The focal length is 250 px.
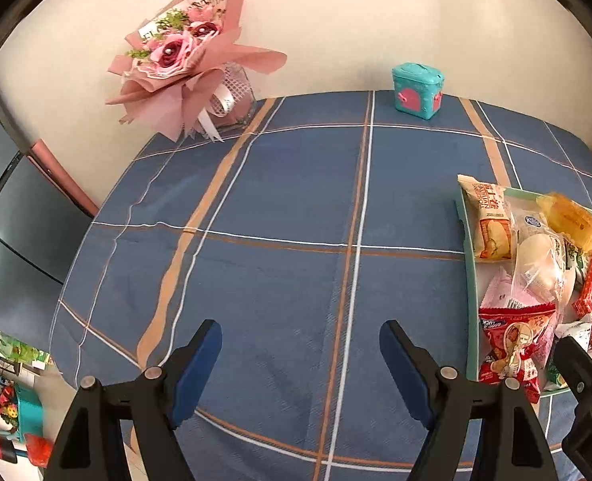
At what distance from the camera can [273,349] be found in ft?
0.70

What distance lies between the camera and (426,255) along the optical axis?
0.745 feet

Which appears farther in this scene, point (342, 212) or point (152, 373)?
point (342, 212)

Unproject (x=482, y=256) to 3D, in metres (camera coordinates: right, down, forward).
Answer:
(0.180, 0.012, 0.187)

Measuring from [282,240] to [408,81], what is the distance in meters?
0.33

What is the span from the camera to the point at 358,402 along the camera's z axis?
0.17m

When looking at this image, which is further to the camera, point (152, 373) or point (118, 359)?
point (118, 359)

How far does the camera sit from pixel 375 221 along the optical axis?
26.5 centimetres

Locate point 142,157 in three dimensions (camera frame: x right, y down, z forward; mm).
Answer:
(-435, -244, 569)

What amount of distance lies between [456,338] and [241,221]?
283 millimetres

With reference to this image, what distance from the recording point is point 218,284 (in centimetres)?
27.1

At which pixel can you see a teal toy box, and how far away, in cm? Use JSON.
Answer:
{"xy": [418, 88], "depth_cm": 30.8}

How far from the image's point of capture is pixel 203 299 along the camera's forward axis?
26.5cm

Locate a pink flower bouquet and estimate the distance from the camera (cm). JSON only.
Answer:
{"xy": [180, 64], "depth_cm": 26.5}

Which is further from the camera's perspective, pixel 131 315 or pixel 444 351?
pixel 131 315

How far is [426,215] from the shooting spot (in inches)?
9.92

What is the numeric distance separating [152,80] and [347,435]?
0.49m

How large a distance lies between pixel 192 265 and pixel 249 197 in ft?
0.40

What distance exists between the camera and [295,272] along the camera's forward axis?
0.838 feet

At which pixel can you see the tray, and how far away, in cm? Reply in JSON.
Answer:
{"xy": [470, 272], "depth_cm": 18.8}
